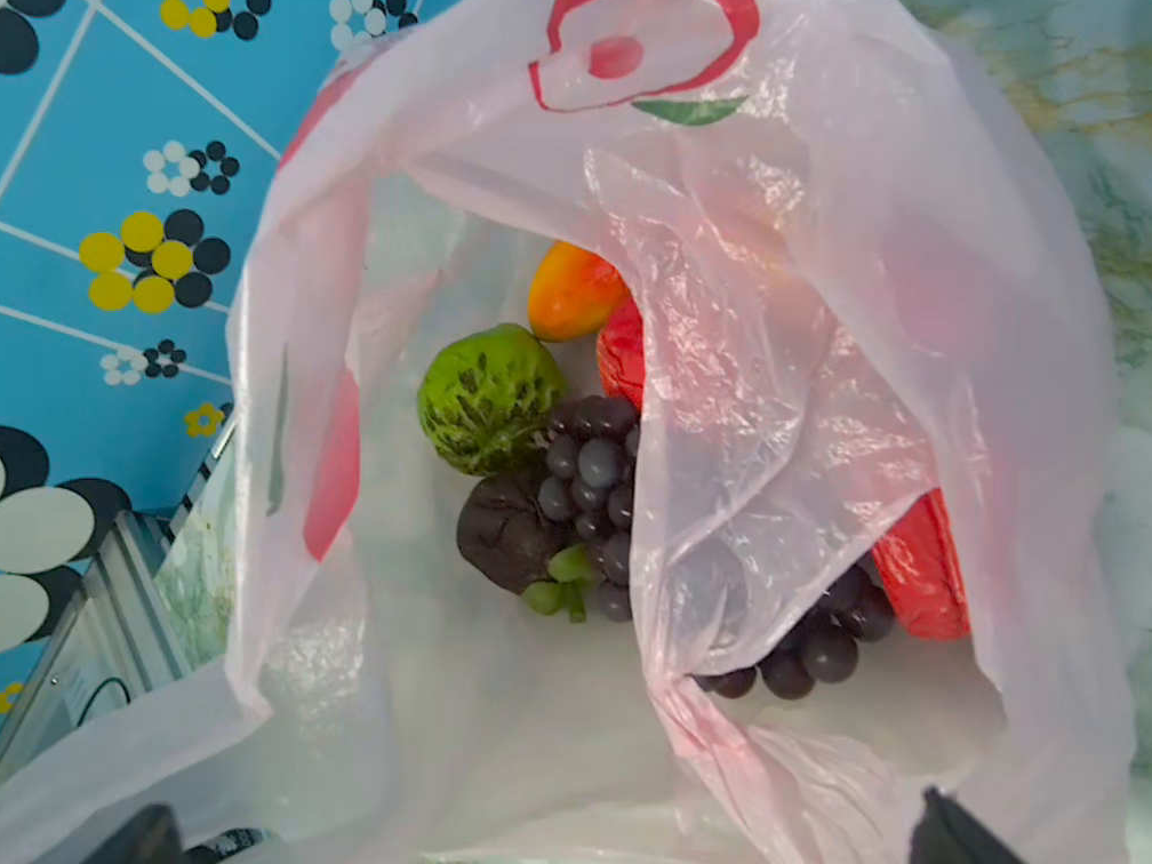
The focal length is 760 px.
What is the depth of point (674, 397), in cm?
21.7
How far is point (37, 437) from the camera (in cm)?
57.2
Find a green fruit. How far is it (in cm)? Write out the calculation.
Location: (488, 398)
Edge pixels: (429, 439), (553, 361)
Span in pixels = √((553 - 429)² + (439 - 361)²) = 146 px
Real span ≈ 6.8 cm
Depth = focal length · real span / span in pixels = 760 · 6.8 / 146 = 35.4 cm
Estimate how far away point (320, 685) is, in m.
0.24
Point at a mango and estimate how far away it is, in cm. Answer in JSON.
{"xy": [570, 289], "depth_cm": 36.0}
